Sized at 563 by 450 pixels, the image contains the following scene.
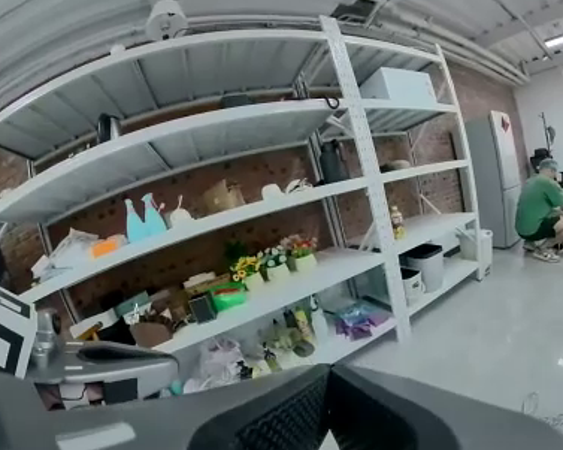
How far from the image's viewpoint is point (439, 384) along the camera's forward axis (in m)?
0.70

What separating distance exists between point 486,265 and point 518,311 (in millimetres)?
609

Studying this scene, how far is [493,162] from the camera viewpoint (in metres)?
1.66

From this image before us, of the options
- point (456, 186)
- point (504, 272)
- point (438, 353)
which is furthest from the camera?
point (456, 186)

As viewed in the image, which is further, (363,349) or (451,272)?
(451,272)

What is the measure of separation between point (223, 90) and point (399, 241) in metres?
1.48

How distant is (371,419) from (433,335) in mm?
1425

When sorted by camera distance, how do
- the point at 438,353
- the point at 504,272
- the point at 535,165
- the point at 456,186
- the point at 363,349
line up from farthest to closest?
1. the point at 535,165
2. the point at 456,186
3. the point at 504,272
4. the point at 363,349
5. the point at 438,353

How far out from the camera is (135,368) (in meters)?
0.15

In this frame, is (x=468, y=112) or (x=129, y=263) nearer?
(x=129, y=263)

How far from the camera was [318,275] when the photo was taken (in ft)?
3.56

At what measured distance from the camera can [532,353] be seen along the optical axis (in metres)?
0.55

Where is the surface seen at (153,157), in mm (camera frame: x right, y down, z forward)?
(-637, -339, 1101)

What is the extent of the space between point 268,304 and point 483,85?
14.413 feet

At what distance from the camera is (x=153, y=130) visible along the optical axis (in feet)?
2.76

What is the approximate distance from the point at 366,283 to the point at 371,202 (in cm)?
87.0

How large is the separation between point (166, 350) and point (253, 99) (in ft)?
5.20

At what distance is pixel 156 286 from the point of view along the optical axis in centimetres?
142.0

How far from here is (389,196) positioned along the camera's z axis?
1876 millimetres

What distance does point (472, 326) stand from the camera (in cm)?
95.1

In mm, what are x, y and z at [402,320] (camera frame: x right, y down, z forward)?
(696, 554, 1113)

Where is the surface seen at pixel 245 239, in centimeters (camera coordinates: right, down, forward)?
(-24.3, 9.8, 155.5)
